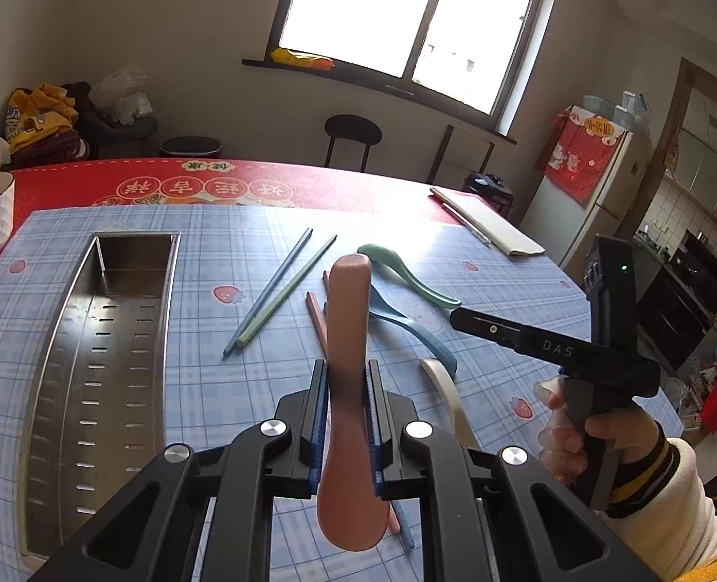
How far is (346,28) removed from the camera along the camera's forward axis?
1060 millimetres

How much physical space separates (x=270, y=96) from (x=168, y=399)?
4.053 ft

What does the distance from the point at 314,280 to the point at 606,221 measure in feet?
6.346

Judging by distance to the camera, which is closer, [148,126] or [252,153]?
[148,126]

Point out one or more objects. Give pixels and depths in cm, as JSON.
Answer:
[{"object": "steel utensil tray", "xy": [90, 372], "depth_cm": 16.6}, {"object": "pink spoon", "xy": [347, 357], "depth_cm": 11.2}, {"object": "red table", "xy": [244, 182], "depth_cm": 47.7}, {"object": "pen", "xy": [472, 228], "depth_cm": 59.0}]

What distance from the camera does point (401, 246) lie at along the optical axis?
450 mm

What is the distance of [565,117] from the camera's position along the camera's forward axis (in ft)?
4.776

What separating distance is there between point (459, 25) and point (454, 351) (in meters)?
1.771

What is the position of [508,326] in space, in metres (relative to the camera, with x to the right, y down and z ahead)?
(0.105, 0.025, 0.203)

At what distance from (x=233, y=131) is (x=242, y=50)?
1.141ft

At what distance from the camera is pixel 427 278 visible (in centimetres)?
40.3

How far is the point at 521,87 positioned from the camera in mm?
1415

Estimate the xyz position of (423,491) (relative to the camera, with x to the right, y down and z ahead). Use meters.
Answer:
(0.016, 0.048, 0.063)

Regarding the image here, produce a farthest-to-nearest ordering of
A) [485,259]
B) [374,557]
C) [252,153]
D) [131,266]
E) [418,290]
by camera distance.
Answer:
[252,153]
[485,259]
[418,290]
[131,266]
[374,557]

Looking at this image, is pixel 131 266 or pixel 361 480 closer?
pixel 361 480

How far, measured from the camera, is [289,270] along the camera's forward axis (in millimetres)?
334

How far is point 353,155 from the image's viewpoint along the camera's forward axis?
132.1 centimetres

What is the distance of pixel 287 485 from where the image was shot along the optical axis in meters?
0.063
